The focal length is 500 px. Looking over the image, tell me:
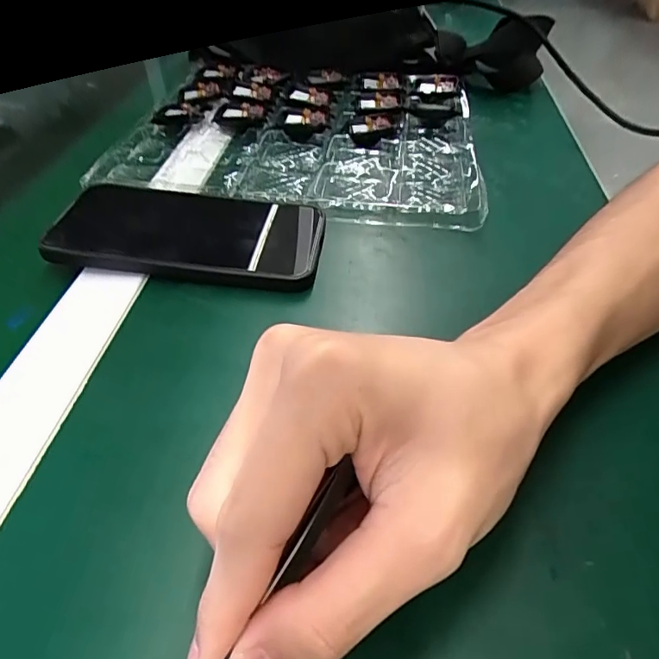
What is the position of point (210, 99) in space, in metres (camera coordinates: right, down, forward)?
(-0.111, -0.216, 0.472)

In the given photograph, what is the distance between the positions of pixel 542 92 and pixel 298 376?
1.658ft

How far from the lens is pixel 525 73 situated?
0.545 m

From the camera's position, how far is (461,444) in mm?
149

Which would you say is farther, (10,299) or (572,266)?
(10,299)

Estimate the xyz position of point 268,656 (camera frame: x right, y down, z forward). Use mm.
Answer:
(-17, 89, 137)

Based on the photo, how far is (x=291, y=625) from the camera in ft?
0.434

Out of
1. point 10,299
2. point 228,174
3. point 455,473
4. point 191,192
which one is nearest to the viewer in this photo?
point 455,473

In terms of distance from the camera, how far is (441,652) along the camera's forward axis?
164 mm

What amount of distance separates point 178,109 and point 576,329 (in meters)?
0.399

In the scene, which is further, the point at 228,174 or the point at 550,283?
the point at 228,174

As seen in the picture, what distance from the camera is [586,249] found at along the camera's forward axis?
238 mm

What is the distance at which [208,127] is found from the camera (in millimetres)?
432

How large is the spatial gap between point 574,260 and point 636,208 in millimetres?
62

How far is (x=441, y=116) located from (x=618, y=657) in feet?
1.325

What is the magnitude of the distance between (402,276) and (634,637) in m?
0.198

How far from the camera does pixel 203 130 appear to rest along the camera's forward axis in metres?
0.434

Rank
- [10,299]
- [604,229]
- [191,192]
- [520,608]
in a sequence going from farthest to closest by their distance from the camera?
[10,299] → [191,192] → [604,229] → [520,608]

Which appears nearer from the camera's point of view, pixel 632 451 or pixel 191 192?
pixel 632 451

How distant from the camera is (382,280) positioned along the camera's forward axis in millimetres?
297

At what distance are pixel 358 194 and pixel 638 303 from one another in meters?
0.200

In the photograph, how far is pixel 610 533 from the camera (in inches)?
7.64

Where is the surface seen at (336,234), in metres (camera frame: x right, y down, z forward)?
(0.005, -0.063, 0.330)
